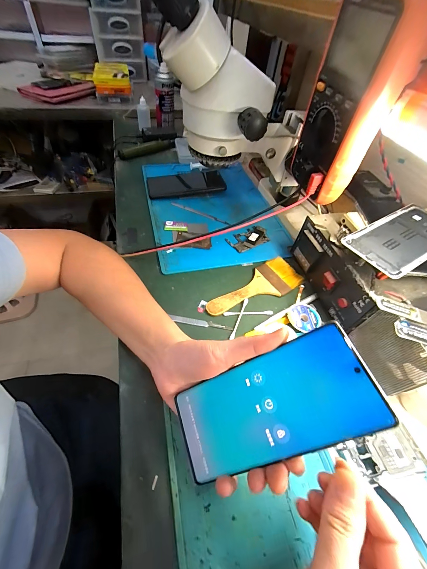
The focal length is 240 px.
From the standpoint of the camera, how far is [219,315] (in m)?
0.344

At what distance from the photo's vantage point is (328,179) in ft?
0.910

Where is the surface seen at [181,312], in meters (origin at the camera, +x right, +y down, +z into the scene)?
(-0.046, 0.038, 0.345)

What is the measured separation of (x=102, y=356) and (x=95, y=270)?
3.162ft

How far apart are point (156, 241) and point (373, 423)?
0.377 metres

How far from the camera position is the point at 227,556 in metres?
0.204

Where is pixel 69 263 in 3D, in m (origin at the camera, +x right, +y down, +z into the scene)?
(-0.181, -0.027, 0.299)

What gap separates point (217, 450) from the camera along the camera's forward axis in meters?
0.204

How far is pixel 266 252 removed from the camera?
0.433 m

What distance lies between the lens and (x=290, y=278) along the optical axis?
0.397m

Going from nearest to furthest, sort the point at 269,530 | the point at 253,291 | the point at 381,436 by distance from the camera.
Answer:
the point at 269,530 → the point at 381,436 → the point at 253,291

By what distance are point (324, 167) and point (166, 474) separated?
1.174ft

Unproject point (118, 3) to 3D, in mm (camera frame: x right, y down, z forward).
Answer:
(-303, -893, 735)

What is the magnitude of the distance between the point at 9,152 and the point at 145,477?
4.107 ft

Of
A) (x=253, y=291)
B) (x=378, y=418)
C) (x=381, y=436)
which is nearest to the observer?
(x=378, y=418)

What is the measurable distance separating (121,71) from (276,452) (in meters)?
1.024

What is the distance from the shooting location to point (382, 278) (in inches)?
11.87

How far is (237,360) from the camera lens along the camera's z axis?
0.211m

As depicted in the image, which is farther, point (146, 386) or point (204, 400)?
point (146, 386)

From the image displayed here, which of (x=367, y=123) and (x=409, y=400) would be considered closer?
(x=367, y=123)

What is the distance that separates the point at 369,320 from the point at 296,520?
214mm

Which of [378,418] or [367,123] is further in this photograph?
[367,123]

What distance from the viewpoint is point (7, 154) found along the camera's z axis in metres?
0.930
